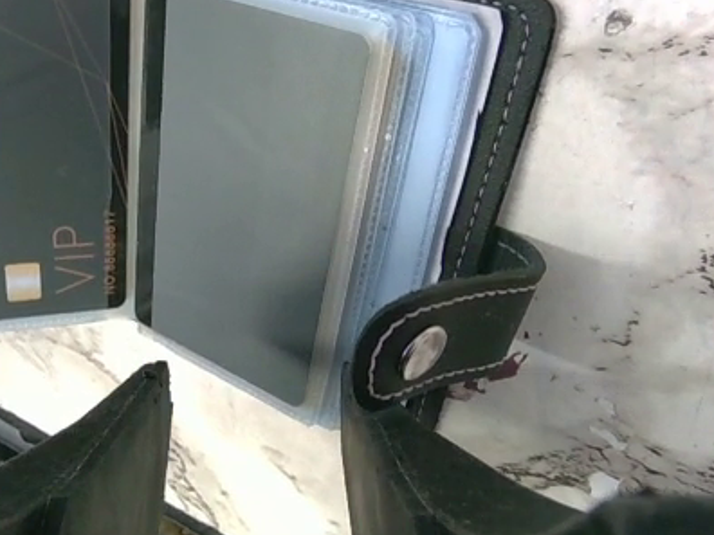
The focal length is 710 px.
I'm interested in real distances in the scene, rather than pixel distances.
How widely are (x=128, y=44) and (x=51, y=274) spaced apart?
0.06 meters

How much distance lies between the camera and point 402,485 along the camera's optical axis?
0.275 feet

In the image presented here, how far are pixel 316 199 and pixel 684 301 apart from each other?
0.230ft

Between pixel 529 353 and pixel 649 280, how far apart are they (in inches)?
1.10

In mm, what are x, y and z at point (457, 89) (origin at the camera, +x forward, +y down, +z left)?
(132, -32, -18)

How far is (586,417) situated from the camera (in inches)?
5.73

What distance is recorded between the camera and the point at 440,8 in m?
0.13

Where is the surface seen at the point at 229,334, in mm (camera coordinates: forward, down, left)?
(169, 16, 31)

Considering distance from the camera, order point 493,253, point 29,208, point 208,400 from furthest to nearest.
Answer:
1. point 208,400
2. point 29,208
3. point 493,253

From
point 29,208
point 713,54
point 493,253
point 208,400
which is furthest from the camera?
point 208,400

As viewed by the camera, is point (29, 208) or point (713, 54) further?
point (29, 208)

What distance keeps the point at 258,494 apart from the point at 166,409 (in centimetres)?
7.3

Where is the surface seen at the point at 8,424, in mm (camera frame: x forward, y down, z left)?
(266, 62, 139)

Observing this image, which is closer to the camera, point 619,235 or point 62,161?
point 619,235

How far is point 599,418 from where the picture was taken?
14.4 cm

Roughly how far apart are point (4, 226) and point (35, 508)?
0.352ft

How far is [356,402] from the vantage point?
0.12 metres

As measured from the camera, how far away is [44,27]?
0.14 metres

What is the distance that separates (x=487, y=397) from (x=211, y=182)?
3.01 inches

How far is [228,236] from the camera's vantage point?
6.25 inches

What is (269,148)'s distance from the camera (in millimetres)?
146

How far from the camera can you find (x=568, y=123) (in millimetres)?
128

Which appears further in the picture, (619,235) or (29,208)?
(29,208)
